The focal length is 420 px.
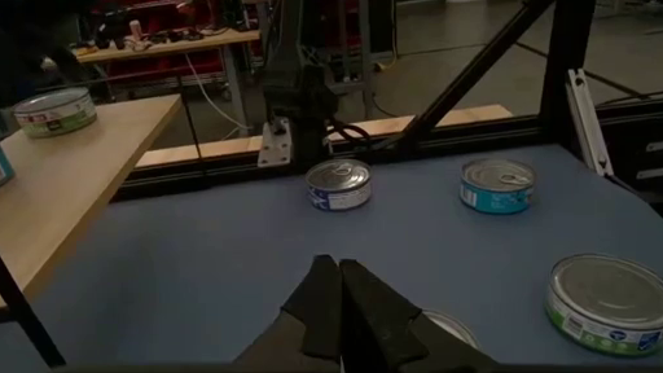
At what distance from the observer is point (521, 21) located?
0.564m

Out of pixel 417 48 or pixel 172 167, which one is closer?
pixel 172 167

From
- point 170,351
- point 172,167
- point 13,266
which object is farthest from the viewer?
point 172,167

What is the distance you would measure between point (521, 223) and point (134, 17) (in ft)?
10.584

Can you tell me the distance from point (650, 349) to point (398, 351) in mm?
347

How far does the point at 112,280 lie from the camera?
18.02 inches

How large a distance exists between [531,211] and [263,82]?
1.253 feet

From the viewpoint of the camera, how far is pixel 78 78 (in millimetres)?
436

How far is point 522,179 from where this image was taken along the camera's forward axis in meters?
0.501

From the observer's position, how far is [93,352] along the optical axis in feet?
1.205

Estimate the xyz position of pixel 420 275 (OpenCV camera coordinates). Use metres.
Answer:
(0.088, 0.089, 0.419)

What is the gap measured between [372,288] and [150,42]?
10.377 ft

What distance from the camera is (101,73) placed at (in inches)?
128.73

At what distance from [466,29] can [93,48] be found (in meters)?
3.549

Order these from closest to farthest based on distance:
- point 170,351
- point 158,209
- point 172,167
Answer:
point 170,351 < point 158,209 < point 172,167

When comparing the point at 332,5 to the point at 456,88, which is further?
the point at 332,5

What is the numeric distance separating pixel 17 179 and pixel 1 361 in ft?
0.564

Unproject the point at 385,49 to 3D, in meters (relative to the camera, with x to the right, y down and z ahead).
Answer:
(0.510, -1.309, 4.134)

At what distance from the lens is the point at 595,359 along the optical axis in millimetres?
318

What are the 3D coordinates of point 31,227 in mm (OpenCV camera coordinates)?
(-215, 29, 285)

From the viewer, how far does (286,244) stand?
0.488 meters

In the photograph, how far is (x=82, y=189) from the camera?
0.332 metres
